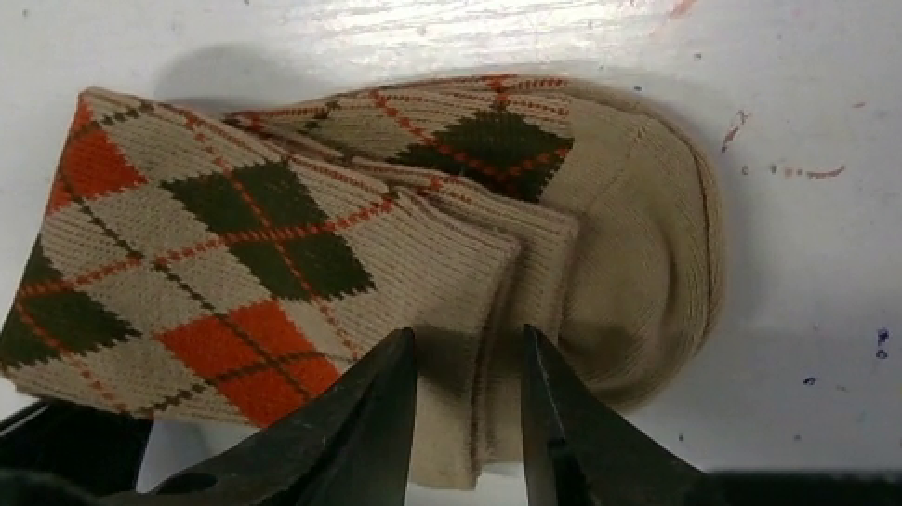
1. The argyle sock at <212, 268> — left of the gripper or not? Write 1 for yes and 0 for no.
1
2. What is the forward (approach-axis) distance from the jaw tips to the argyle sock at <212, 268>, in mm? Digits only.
25
